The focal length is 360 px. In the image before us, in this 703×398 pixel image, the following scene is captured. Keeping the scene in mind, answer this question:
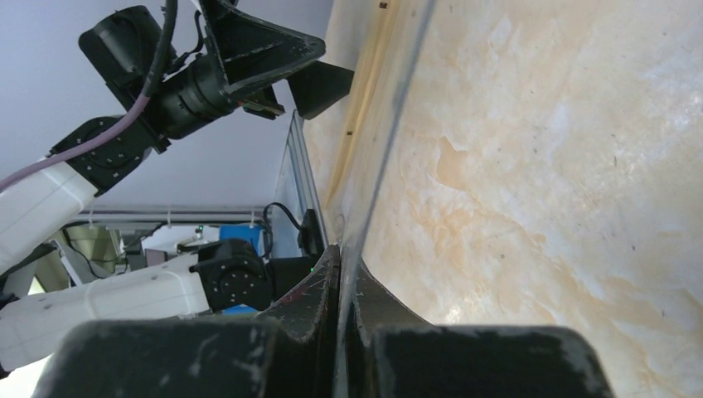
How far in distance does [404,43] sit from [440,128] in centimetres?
8.9

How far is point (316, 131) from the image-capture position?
51.4 centimetres

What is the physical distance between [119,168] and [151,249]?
0.54 m

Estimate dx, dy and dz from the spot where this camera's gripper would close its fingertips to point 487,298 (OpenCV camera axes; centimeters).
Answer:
(8.0, 3.4, 5.1)

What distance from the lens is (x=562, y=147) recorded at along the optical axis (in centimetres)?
15.7

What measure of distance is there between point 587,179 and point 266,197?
71.8 cm

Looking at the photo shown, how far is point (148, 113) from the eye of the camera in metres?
0.34

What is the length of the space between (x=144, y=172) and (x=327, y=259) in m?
0.67

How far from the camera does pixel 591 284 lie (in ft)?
0.48

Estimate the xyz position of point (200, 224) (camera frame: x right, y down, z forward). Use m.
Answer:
(-0.330, 0.050, 0.778)

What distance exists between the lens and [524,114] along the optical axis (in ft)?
0.58

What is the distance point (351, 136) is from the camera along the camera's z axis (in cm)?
36.9

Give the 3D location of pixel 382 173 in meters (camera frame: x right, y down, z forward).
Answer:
(0.028, -0.025, 0.322)

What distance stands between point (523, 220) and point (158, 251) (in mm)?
838

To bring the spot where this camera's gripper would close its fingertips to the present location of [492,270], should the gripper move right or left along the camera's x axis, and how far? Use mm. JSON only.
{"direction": "right", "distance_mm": 81}

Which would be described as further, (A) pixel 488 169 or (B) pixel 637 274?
(A) pixel 488 169

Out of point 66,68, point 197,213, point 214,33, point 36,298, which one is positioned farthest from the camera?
point 197,213

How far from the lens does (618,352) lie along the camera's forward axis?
135 millimetres

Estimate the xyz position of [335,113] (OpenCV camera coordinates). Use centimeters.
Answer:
(-2.0, -10.7, 43.6)

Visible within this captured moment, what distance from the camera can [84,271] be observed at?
697 mm

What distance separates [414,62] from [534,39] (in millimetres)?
112

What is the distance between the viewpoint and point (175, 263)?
0.42 metres

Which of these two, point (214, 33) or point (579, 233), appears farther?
point (214, 33)

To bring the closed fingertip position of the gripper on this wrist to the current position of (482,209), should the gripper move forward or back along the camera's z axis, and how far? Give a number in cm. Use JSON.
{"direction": "forward", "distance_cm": 5.4}

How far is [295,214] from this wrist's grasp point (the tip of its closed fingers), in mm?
482

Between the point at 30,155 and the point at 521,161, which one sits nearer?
the point at 521,161

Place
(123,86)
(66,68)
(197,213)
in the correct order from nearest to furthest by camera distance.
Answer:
(123,86), (66,68), (197,213)
